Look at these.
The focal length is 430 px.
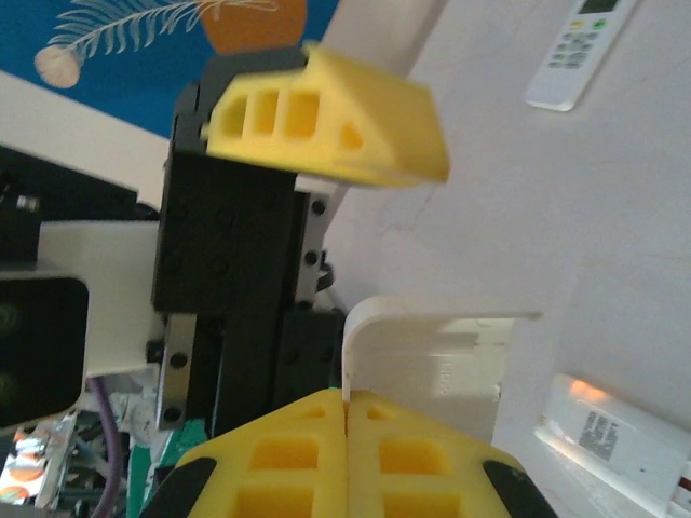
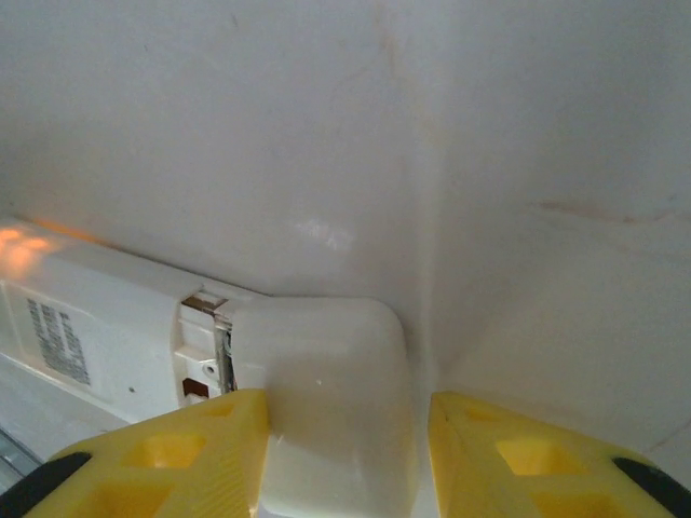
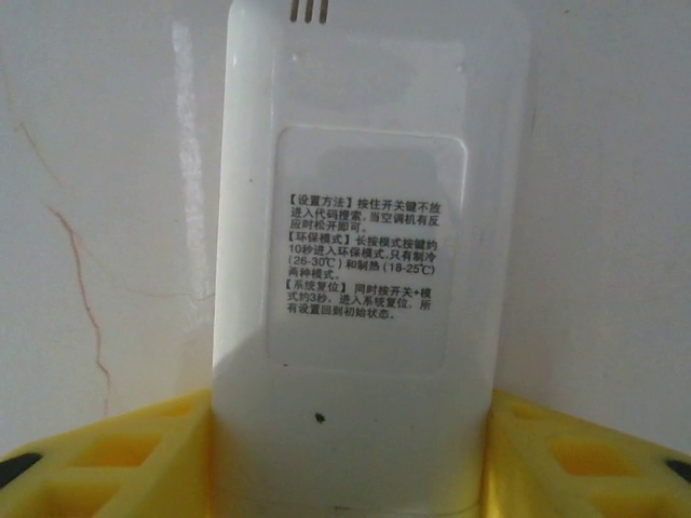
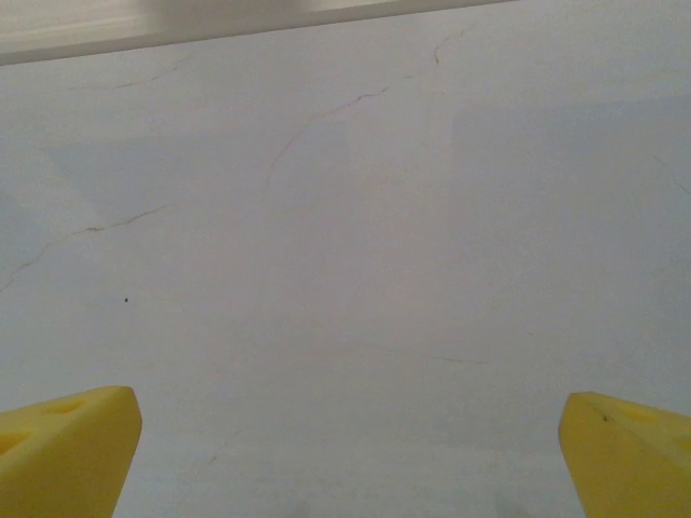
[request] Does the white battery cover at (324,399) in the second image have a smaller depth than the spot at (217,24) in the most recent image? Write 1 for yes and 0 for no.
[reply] 1
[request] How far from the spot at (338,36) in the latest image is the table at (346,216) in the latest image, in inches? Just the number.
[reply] 8.0
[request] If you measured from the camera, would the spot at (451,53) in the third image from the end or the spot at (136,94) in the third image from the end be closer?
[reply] spot at (451,53) in the third image from the end
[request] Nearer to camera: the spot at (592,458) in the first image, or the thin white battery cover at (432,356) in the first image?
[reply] thin white battery cover at (432,356) in the first image
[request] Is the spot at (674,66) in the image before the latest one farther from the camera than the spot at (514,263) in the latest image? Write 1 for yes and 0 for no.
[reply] 0
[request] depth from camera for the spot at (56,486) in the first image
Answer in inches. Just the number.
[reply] 124.0
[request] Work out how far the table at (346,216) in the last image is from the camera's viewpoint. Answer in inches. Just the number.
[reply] 8.8
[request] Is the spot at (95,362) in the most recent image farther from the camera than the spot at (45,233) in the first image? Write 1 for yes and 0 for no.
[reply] 1
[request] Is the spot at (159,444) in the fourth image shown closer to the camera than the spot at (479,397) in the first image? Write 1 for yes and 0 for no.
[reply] 0
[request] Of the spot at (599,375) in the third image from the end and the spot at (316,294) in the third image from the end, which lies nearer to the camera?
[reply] spot at (599,375) in the third image from the end
